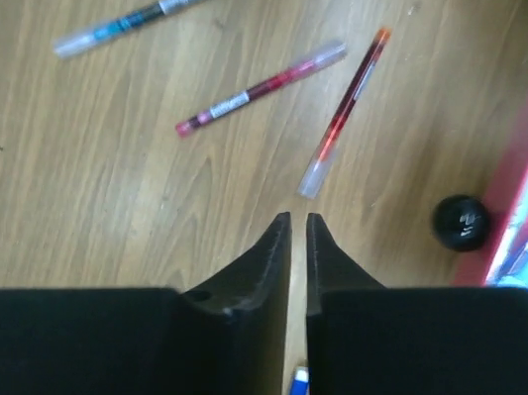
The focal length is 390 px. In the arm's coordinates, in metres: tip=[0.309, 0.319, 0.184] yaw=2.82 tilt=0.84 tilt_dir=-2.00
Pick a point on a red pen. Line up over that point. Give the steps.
Red pen: at (315, 174)
Spot straight below the gripper: (298, 222)
Error right in the image: about 0.026 m
Error up in the image: about 0.012 m
Image right, in the arm's axes = (cos(yaw), sin(yaw)) = (cos(2.82), sin(2.82)) = (-0.949, 0.316)
Image up, in the arm's axes = (-sin(yaw), cos(yaw)) = (-0.316, -0.949)
Move = error right * image right + error up * image up = 0.026 * (-0.949, 0.316) + 0.012 * (-0.316, -0.949) = (-0.028, -0.003) m
Goal = tip + move = (0.309, 0.319) + (-0.028, -0.003) = (0.281, 0.316) m
Distance to move = sqrt((-0.028)^2 + (-0.003)^2) = 0.028 m
Already lined up (within 0.02 m)? 0.028 >= 0.02, so no
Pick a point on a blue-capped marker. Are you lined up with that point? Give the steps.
Blue-capped marker: at (72, 45)
Spot straight below the gripper: (298, 222)
Error right in the image: about -0.148 m
Error up in the image: about 0.107 m
Image right, in the arm's axes = (cos(yaw), sin(yaw)) = (cos(2.82), sin(2.82)) = (-0.949, 0.316)
Image up, in the arm's axes = (-sin(yaw), cos(yaw)) = (-0.316, -0.949)
Move = error right * image right + error up * image up = -0.148 * (-0.949, 0.316) + 0.107 * (-0.316, -0.949) = (0.107, -0.148) m
Goal = tip + move = (0.309, 0.319) + (0.107, -0.148) = (0.416, 0.171) m
Distance to move = sqrt(0.107^2 + (-0.148)^2) = 0.183 m
Lined up (within 0.02 m)? 0.183 >= 0.02, so no
